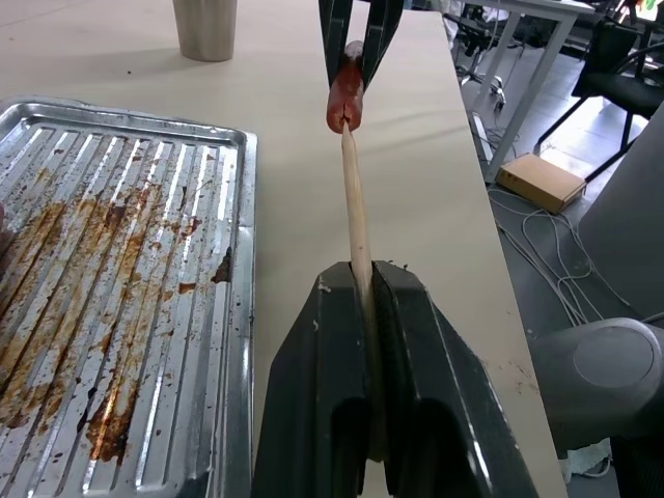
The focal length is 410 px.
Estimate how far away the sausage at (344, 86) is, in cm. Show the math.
Physical size: about 1.4 cm
Edges: (331, 85), (363, 88)
Size in pixels = sqrt((363 - 331)^2 + (88 - 85)^2) = 32 px
Depth = focal length * physical size / size in pixels = 410 * 1.4 / 32 = 17.9 cm
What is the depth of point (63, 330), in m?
0.15
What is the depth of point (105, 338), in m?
0.15
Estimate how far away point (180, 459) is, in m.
0.12
